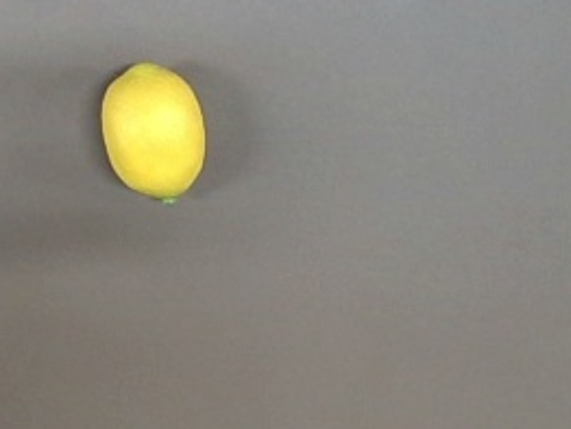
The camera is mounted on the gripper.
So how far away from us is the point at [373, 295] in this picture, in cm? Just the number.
61.0

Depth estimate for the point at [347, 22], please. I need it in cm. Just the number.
54.9

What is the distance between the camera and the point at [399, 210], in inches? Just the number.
23.3

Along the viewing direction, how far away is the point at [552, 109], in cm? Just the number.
58.2

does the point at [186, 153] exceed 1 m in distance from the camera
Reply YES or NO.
NO

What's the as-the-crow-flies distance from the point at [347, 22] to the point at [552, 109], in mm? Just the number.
148

